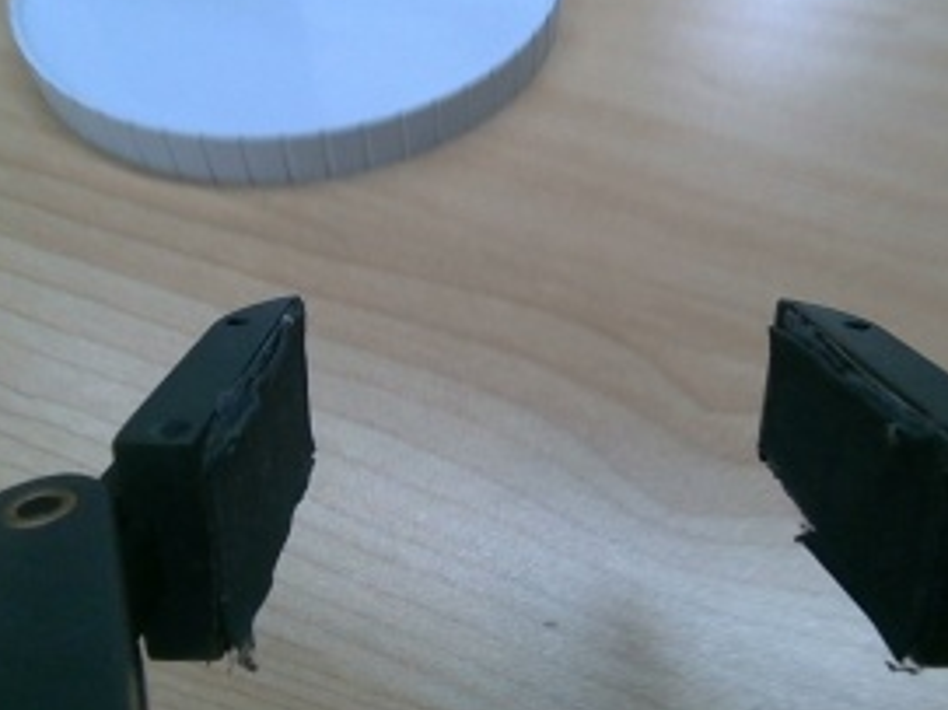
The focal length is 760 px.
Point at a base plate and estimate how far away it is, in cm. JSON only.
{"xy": [295, 8], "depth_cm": 22.6}
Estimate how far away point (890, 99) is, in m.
0.221
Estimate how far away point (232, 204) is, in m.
0.197
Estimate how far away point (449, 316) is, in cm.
17.7
